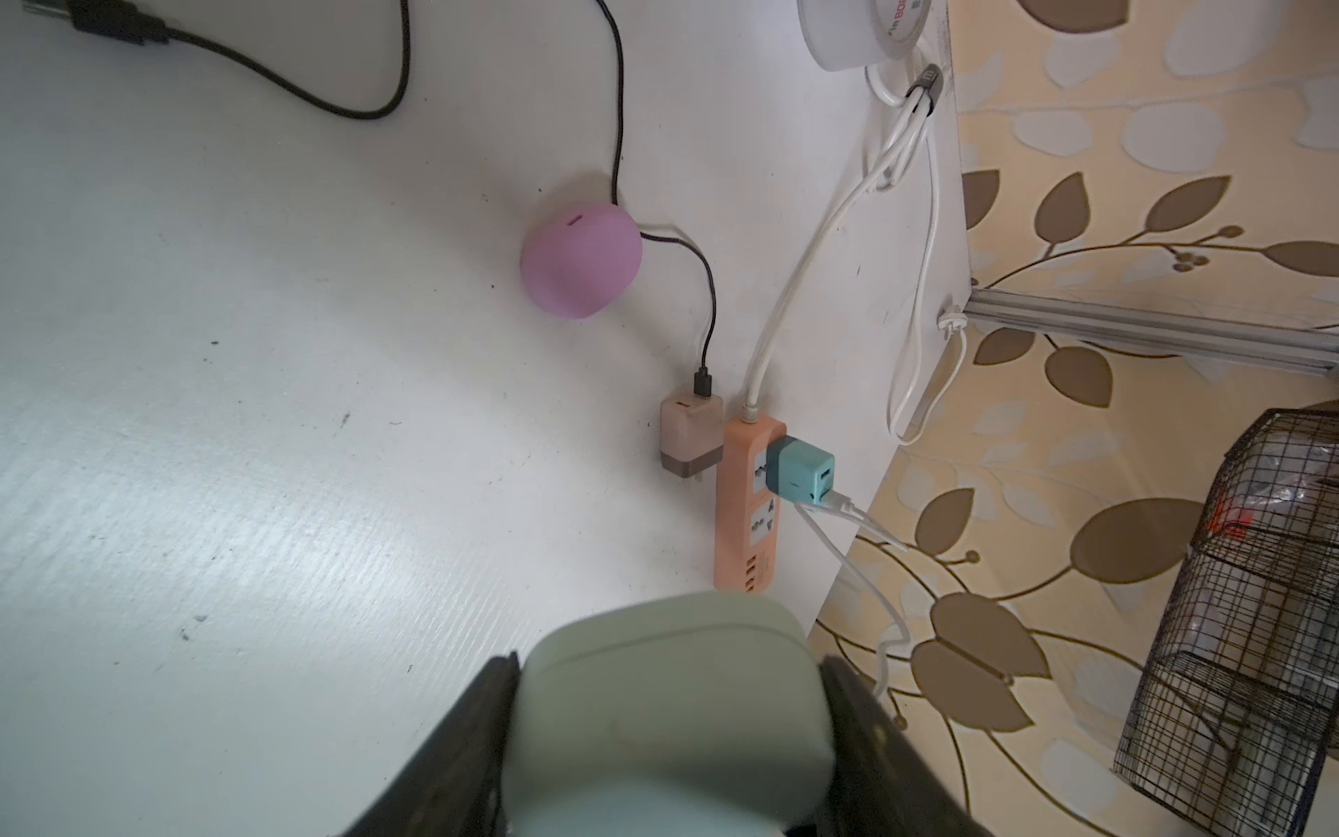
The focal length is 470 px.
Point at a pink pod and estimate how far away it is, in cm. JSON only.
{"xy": [583, 254], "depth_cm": 20.8}
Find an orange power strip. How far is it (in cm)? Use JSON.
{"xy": [746, 503], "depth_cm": 36.2}
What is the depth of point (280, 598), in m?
0.187
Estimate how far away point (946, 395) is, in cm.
75.0
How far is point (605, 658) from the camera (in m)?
0.076
